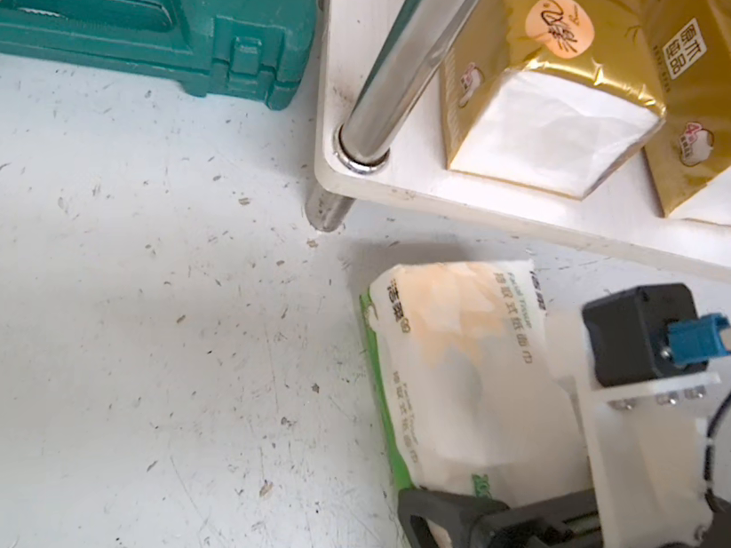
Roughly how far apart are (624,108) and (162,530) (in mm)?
274

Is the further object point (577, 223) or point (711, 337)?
point (577, 223)

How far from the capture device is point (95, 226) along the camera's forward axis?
302mm

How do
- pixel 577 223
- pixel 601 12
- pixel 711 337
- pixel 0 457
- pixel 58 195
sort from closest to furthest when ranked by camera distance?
pixel 711 337, pixel 0 457, pixel 601 12, pixel 58 195, pixel 577 223

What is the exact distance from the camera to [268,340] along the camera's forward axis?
0.313 metres

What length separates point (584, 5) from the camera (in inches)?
10.81

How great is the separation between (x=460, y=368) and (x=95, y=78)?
25.2cm

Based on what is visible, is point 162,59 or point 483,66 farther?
point 162,59

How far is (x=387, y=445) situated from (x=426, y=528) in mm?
52

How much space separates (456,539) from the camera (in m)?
0.226

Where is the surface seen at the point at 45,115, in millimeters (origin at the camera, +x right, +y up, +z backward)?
(-174, 80, -316)

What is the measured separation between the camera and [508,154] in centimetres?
30.5

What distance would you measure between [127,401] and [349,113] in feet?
0.568

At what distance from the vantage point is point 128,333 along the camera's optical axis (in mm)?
288

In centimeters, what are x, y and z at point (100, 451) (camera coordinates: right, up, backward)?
(-12.2, -7.7, -26.2)

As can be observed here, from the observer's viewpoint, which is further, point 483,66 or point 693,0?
point 693,0

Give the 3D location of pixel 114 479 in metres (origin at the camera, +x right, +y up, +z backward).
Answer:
(-0.115, -0.088, -0.260)

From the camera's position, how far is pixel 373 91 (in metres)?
0.265

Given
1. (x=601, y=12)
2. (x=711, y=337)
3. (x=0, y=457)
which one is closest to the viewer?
(x=711, y=337)

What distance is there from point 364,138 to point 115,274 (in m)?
0.141

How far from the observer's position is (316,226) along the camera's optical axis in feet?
1.147

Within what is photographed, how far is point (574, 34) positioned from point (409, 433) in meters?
0.180

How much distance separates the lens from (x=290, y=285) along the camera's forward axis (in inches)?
13.03
